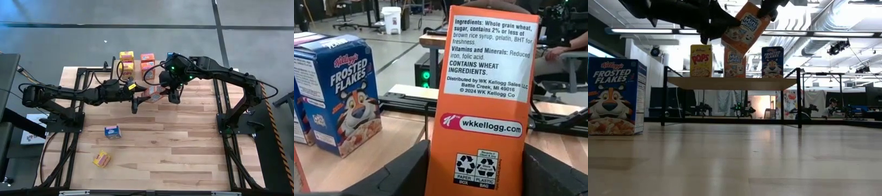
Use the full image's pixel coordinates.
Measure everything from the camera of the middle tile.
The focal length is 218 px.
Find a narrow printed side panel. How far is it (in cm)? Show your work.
Position in the image: (442, 171)
Opposite edges: (435, 116), (528, 126)
Apparent size = sqrt((528 - 435)^2 + (126 - 116)^2) = 94 px
Actual size: about 3.9 cm
Depth = focal length * actual size / apparent size = 218 * 3.9 / 94 = 9.0 cm
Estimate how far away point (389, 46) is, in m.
4.57
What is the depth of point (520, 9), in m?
0.10
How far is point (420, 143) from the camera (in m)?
0.10
